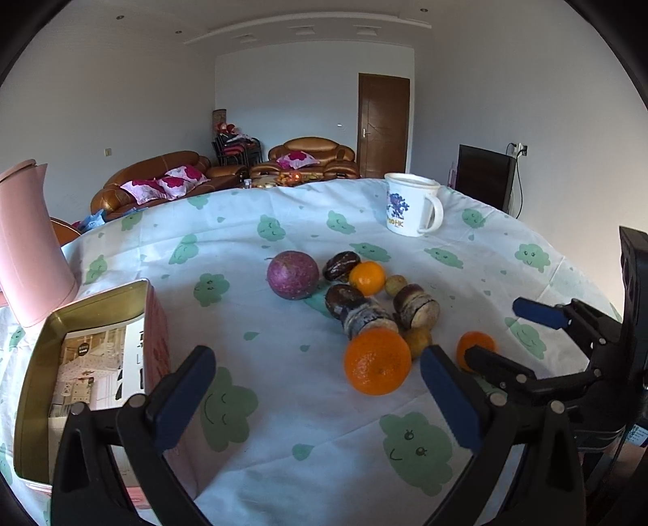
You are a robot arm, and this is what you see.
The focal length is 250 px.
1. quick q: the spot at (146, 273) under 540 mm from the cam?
Yes
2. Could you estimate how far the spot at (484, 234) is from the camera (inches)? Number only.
14.3
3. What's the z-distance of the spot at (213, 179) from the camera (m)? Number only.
2.856
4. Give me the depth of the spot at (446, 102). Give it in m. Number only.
2.180
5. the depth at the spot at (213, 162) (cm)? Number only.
371.2
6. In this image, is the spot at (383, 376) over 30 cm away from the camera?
No
